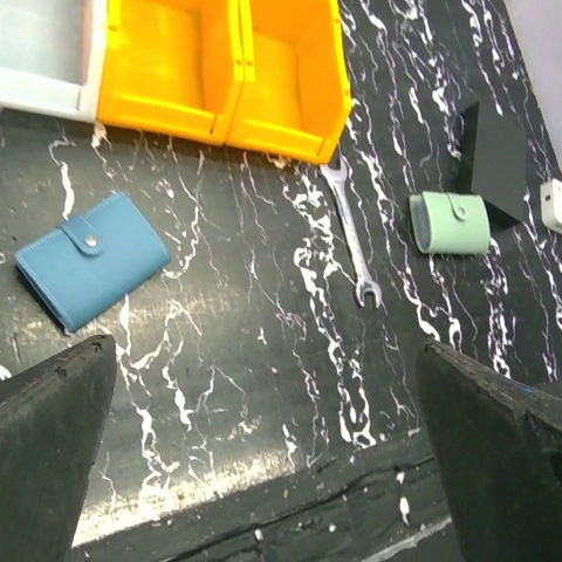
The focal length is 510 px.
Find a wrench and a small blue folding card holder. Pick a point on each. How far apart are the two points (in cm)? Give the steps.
Wrench: pixel (334, 175), depth ~ 58.7 cm
Small blue folding card holder: pixel (93, 260), depth ~ 40.7 cm
Offset in the image plane ~ 24.1 cm
Depth offset = 58.7 - 40.7 = 18.0 cm
Straight-line distance = sqrt(offset in the image plane**2 + depth offset**2) = sqrt(24.1**2 + 18.0**2) = 30.1 cm
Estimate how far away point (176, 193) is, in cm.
48.9
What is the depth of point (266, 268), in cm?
51.6
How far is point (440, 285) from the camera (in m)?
0.623
